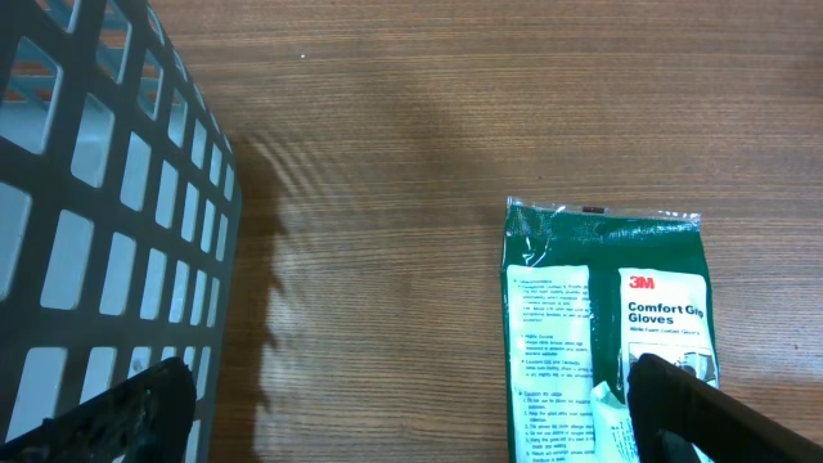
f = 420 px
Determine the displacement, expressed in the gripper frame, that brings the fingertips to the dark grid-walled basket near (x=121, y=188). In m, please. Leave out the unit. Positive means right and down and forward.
-0.10, -0.02, +0.06
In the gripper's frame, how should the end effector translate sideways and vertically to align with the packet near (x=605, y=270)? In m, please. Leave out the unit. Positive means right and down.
+0.12, +0.07
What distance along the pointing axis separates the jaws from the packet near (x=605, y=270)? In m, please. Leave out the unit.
0.16
